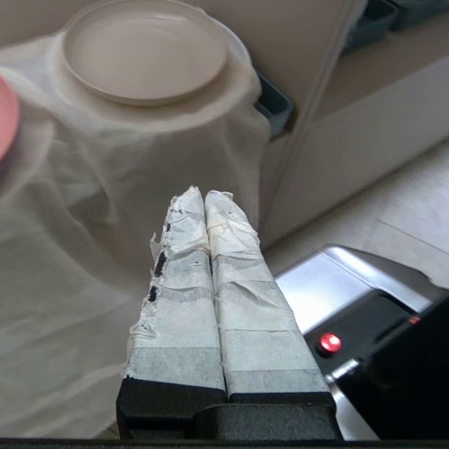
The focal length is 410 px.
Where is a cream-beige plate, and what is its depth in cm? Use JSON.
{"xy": [145, 45], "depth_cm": 51.6}
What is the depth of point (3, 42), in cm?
59.3
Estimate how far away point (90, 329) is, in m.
0.405
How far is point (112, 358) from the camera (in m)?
0.410
